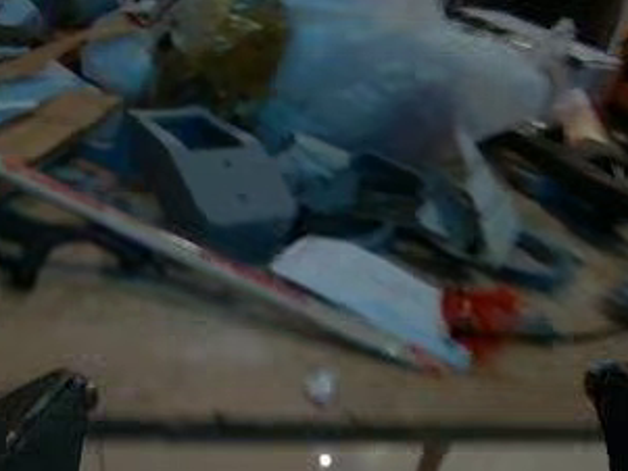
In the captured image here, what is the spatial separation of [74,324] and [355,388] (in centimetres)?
9.9

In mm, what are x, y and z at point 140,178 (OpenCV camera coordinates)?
(-79, -26, 389)

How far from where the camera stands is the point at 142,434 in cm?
25.4

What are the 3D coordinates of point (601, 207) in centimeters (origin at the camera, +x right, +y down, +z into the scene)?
(17.2, -1.7, 52.0)

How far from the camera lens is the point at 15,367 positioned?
0.26m

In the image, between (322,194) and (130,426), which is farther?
(322,194)

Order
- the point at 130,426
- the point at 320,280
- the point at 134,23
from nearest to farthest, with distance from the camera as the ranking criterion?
the point at 130,426, the point at 320,280, the point at 134,23

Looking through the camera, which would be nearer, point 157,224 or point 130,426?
point 130,426

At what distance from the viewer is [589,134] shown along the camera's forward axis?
598mm

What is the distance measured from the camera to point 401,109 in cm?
43.9

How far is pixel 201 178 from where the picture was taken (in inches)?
14.05

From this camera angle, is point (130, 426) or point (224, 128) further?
point (224, 128)

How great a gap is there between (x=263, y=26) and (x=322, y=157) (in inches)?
2.71

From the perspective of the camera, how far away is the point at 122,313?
0.977 ft

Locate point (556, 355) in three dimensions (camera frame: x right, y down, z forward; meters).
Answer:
(0.100, 0.050, 0.356)

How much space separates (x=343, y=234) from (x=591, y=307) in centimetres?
12.4

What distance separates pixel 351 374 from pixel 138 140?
15.7 centimetres

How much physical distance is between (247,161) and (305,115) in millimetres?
76

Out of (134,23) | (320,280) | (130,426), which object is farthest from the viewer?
(134,23)

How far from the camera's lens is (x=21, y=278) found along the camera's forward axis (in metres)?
0.30

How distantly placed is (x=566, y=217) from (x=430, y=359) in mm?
229

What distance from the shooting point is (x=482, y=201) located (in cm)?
42.2

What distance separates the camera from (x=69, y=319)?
0.942ft
